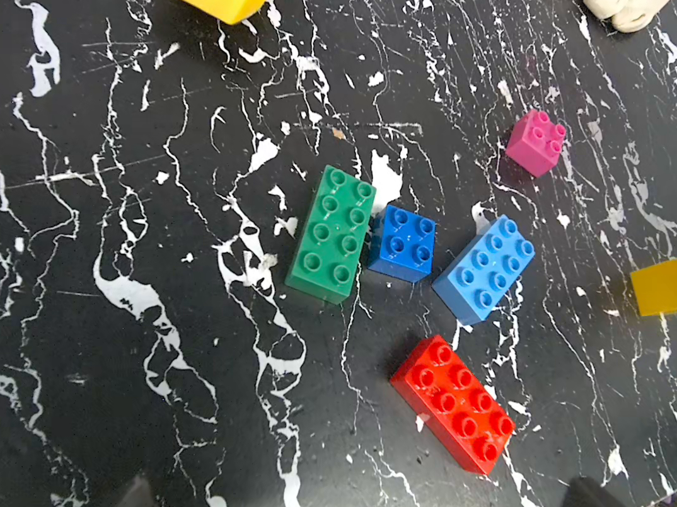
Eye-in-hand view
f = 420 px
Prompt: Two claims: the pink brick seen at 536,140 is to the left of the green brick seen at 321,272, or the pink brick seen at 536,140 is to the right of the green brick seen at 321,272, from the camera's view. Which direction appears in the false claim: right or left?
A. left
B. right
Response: A.

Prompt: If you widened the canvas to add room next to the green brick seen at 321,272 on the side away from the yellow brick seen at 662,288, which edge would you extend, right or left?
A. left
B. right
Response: A.

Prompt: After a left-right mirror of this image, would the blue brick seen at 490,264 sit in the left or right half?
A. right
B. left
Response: B.

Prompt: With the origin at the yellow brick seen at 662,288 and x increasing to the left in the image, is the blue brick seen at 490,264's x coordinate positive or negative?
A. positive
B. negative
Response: A.

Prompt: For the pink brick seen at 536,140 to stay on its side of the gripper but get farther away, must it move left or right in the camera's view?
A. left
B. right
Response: B.

